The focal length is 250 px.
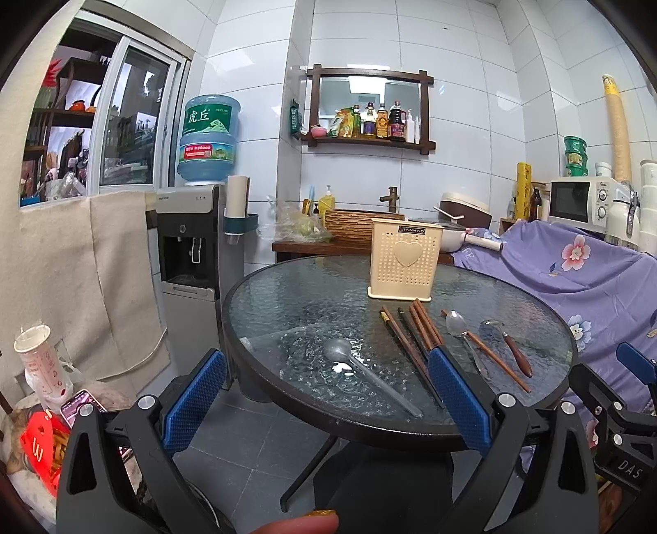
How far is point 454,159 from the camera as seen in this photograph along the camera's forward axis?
1.269m

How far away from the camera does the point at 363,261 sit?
2.652 ft

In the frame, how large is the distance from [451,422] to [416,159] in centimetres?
144.9

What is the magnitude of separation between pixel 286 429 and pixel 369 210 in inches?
46.88

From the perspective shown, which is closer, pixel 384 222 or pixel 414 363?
pixel 414 363

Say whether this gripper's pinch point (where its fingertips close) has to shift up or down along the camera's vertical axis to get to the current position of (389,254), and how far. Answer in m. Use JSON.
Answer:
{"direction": "up", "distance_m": 0.078}

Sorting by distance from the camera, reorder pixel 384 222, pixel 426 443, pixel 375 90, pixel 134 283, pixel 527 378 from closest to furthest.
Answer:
pixel 426 443, pixel 527 378, pixel 384 222, pixel 134 283, pixel 375 90

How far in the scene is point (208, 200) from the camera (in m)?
0.833

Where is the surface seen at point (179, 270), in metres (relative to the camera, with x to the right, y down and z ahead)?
(-0.672, -0.025, 0.997)

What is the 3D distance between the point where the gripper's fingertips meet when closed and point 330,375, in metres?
0.161

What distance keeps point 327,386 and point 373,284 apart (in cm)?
28.4

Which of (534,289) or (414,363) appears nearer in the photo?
(414,363)

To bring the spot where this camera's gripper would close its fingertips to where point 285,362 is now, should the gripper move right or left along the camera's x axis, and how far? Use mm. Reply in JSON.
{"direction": "left", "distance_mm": 52}

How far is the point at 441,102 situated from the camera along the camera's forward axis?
1.168 m

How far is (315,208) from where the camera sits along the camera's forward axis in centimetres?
136.7

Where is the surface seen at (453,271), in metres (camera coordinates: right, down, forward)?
(0.412, -0.017, 0.760)

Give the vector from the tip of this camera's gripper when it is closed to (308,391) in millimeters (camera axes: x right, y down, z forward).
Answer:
(-20, 85, 113)

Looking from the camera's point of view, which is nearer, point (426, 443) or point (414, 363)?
point (426, 443)

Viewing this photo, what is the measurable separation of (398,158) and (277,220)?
0.807 metres

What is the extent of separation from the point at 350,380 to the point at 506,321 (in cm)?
35.7

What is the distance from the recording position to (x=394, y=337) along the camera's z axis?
0.357 meters

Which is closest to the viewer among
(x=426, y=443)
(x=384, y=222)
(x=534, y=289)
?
(x=426, y=443)

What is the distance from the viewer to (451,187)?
1322 mm

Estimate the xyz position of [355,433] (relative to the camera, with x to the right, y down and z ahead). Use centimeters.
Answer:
(2.5, 14.4, 19.8)

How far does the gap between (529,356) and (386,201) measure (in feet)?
3.699

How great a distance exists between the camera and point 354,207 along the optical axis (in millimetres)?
1442

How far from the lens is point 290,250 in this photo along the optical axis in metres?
1.085
